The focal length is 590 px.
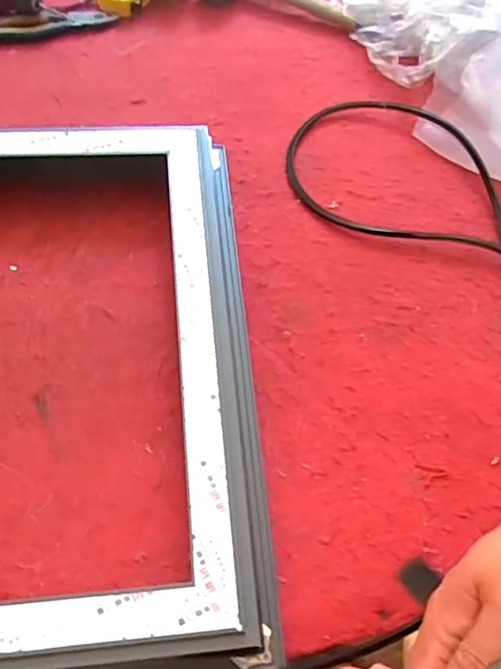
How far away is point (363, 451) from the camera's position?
57.3 cm

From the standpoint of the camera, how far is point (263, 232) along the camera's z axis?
27.36 inches

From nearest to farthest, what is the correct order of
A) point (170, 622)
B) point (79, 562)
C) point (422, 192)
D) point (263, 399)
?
point (170, 622) < point (79, 562) < point (263, 399) < point (422, 192)

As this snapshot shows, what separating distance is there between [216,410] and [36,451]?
0.578 ft

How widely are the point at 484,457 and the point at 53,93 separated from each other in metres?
0.682

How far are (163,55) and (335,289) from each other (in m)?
0.449

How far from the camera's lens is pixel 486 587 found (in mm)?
304

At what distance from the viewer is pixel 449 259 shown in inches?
27.33

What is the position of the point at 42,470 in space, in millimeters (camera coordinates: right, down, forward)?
(-190, 125, 538)

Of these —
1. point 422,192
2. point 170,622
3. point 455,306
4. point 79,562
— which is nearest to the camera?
point 170,622

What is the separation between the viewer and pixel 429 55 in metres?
0.803

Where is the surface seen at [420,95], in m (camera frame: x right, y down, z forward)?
(0.239, -0.335, 0.839)

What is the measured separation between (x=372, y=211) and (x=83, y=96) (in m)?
0.408

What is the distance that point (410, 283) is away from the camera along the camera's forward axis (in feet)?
2.220

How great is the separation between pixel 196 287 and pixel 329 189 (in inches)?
10.26

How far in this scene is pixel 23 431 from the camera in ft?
1.827

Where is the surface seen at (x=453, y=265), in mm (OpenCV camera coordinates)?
(235, -80, 692)

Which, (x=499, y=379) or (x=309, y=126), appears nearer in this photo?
(x=499, y=379)

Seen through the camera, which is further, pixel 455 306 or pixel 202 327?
pixel 455 306

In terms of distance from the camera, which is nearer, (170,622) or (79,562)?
(170,622)

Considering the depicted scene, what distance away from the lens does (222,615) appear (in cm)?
43.7

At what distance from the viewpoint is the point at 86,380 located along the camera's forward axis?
58.7 centimetres

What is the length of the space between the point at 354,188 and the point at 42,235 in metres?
0.380
